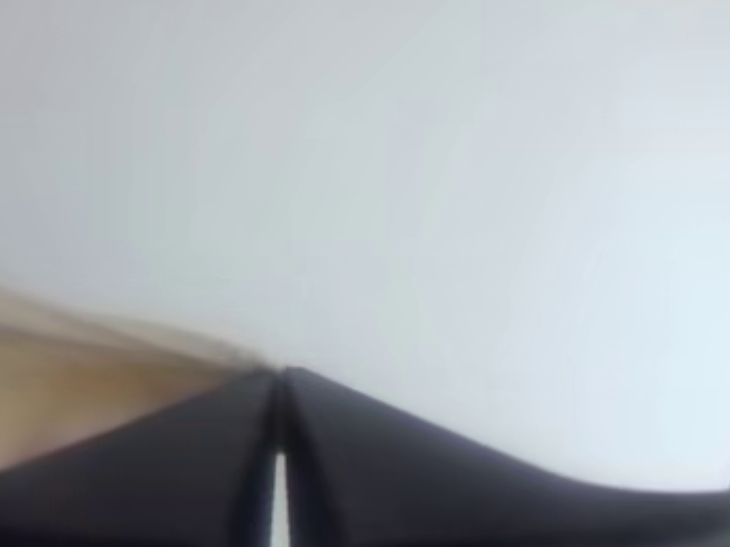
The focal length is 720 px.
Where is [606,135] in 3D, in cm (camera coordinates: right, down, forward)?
(20.4, -11.1, 56.7)

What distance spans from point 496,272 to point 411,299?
7.3cm

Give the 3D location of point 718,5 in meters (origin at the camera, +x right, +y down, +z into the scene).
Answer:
(0.329, -0.233, 0.560)

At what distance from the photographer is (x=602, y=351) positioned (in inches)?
23.41

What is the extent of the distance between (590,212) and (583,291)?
0.216 feet

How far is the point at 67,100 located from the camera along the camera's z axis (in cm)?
51.3

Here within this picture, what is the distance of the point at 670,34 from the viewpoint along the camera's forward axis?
56.0cm

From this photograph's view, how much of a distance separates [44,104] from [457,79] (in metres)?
0.329

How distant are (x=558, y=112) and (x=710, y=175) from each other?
16.0cm

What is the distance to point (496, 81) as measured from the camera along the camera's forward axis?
550 millimetres

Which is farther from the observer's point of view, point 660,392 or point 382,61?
point 660,392

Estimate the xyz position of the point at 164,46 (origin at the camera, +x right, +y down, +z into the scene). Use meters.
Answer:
(-0.154, -0.175, 0.517)

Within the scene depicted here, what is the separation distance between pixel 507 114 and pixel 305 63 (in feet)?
0.543

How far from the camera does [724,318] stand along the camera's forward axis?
1.984ft

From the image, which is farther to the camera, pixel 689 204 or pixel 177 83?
pixel 689 204

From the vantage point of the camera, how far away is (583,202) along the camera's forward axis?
573 millimetres

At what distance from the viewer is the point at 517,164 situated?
56.2cm

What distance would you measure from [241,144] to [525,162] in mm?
227

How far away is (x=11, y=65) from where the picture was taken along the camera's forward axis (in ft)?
1.647

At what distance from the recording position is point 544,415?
59.8 centimetres
